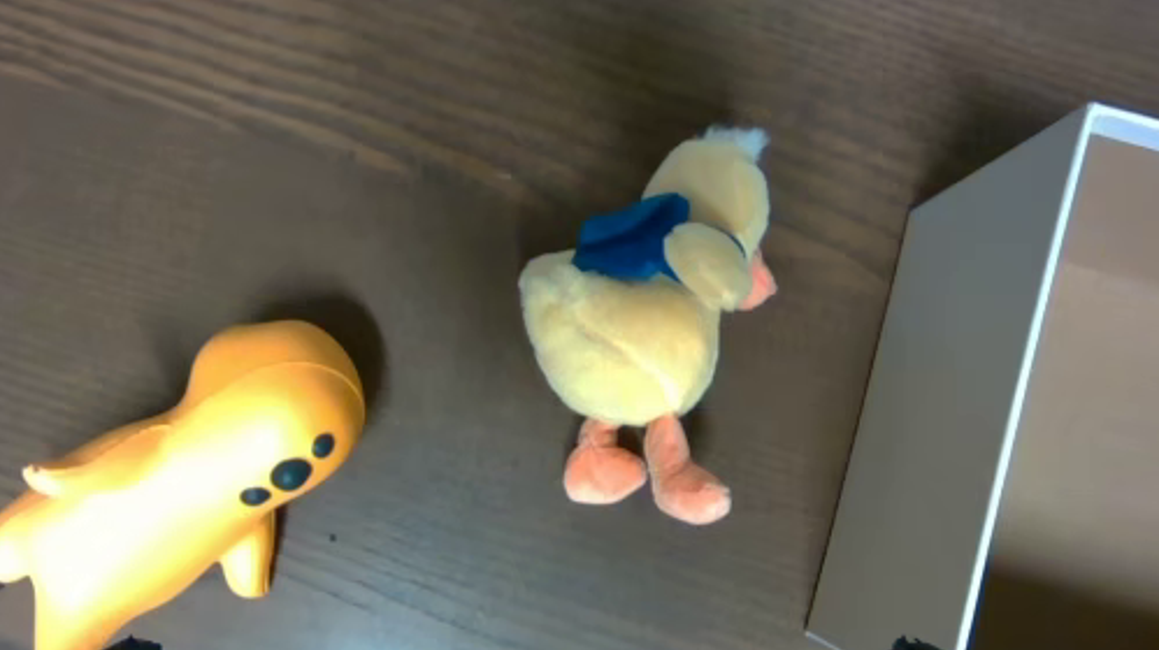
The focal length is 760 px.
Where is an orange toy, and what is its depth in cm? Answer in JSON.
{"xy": [147, 509], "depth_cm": 24.5}
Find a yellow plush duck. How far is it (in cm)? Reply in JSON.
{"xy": [628, 298], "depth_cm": 25.6}
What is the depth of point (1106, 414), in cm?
31.8
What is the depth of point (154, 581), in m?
0.256
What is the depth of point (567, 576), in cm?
31.0
